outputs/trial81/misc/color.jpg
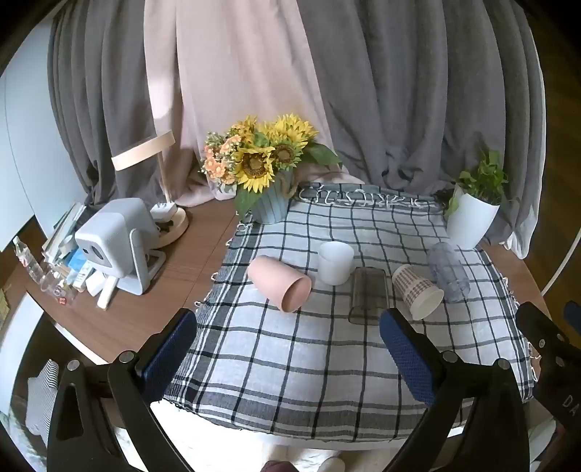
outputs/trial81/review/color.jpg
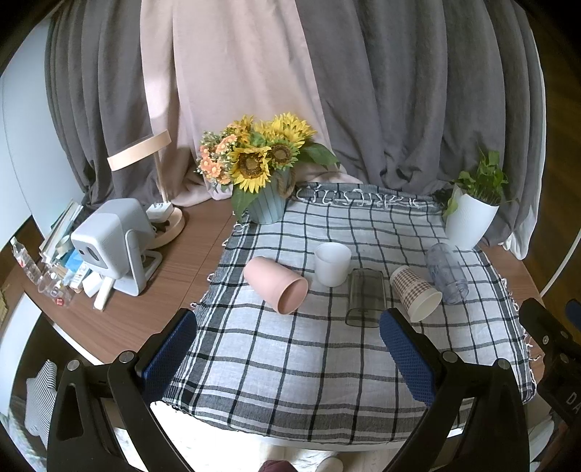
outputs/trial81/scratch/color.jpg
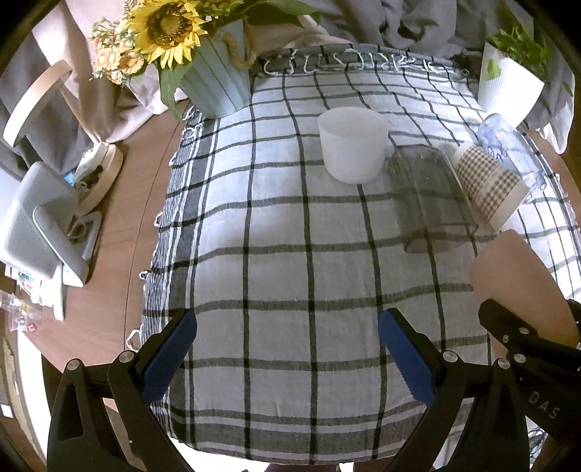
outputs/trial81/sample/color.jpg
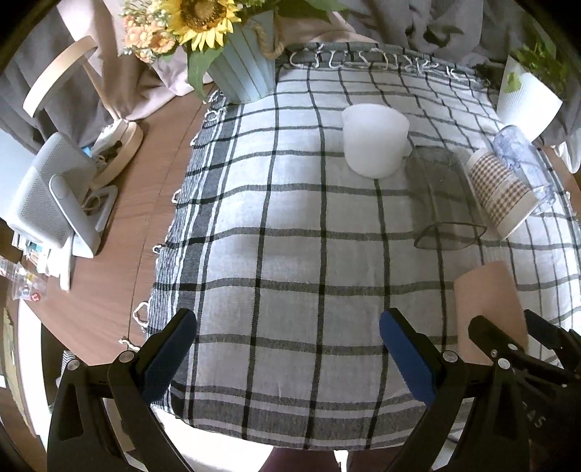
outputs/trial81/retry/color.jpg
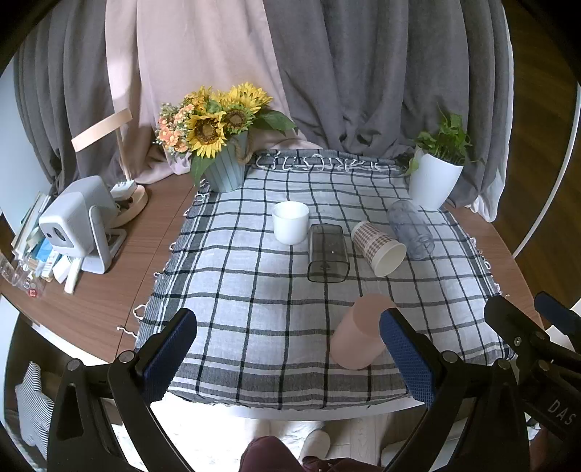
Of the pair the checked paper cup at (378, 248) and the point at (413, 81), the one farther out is the point at (413, 81).
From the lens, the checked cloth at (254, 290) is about 36 cm away.
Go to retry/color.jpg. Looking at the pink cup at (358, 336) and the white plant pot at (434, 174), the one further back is the white plant pot.
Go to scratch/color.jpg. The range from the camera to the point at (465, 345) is 14 cm.
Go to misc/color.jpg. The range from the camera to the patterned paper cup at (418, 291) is 32 cm.
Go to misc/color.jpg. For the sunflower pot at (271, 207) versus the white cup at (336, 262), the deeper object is the sunflower pot.
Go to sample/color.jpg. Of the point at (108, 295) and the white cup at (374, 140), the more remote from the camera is the point at (108, 295).
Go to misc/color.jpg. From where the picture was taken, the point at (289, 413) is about 25 cm away.
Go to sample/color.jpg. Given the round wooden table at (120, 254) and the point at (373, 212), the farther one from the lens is the round wooden table at (120, 254).
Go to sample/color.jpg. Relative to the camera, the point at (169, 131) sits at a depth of 35 cm.
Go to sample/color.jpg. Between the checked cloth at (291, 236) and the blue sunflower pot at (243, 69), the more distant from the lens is the blue sunflower pot.
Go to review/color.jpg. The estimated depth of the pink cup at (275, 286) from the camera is 35 cm.
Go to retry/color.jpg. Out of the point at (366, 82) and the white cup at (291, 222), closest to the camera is the white cup at (291, 222).
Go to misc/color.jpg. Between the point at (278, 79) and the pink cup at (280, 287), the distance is 49 cm.
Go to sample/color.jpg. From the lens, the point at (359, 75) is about 31 cm away.
